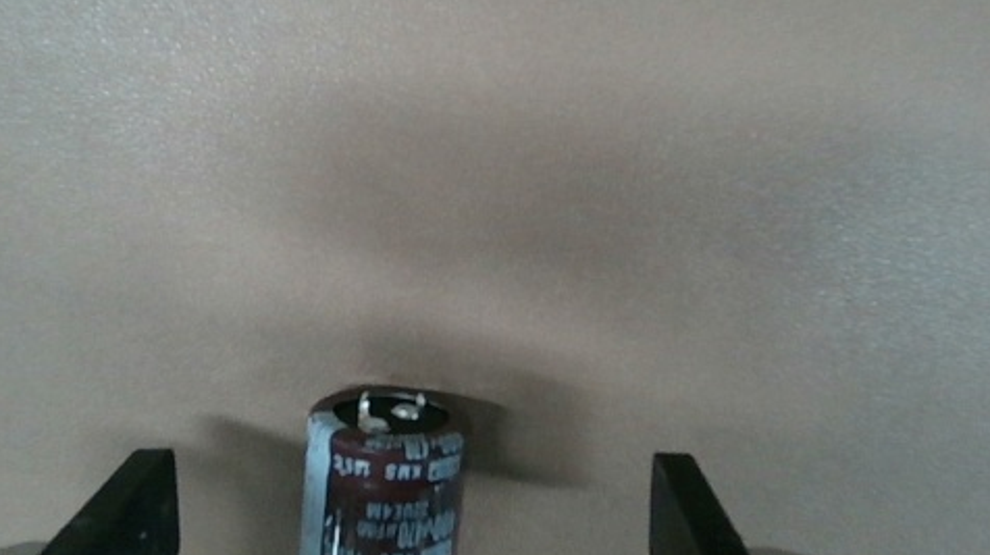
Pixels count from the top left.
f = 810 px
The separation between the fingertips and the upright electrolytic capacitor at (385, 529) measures 2.7 cm.
